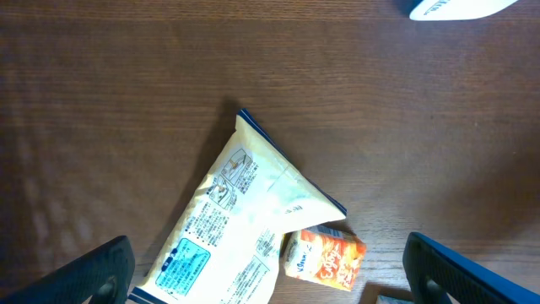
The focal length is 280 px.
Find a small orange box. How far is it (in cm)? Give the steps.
Location: (325, 258)
Endpoints: (286, 246), (360, 266)
Span in pixels = √((360 - 286)² + (266 - 246)²) = 77 px
Physical span ≈ 7.9 cm
Depth = focal length · physical span / span in pixels = 280 · 7.9 / 77 = 28.7 cm
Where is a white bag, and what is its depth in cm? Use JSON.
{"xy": [245, 220], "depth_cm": 25.9}
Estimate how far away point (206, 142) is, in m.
0.278
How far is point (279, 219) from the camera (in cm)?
23.1
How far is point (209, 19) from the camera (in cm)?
26.0
